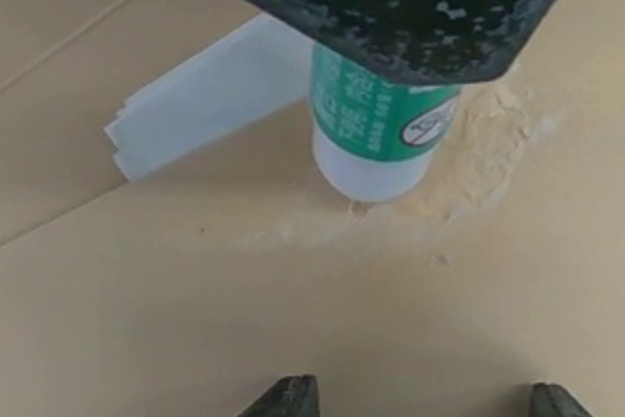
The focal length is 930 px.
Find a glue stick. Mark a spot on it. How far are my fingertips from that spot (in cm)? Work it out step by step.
Where the fingertips would meet: at (417, 411), depth: about 14.9 cm
Glue stick: at (379, 119), depth: about 11.2 cm
Ahead = object depth - fingertip depth = 11.2 - 14.9 = -3.7 cm
Right of the fingertips: about -0.5 cm
Down from the fingertips: about -4.0 cm
Total distance = sqrt(ahead^2 + right^2 + down^2) = sqrt((-3.7)^2 + (-0.5)^2 + (-4.0)^2) = 5.5 cm
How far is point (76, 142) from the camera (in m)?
0.15
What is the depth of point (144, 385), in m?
0.16
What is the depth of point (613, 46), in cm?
14.0
